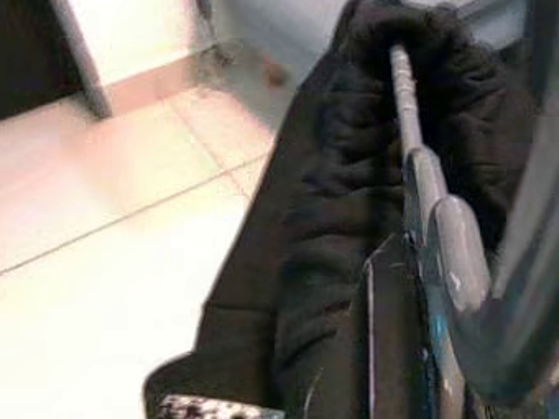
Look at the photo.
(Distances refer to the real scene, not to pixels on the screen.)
Could you work out the distance between the spot at column 536, row 271 and the spot at column 421, row 345?
Just about 1.7 centimeters.

Check whether the spot at column 454, row 99 lies at a greater depth than the spot at column 421, row 345.
Yep.

depth of the spot at column 536, row 271
Approximately 6.4 centimeters.

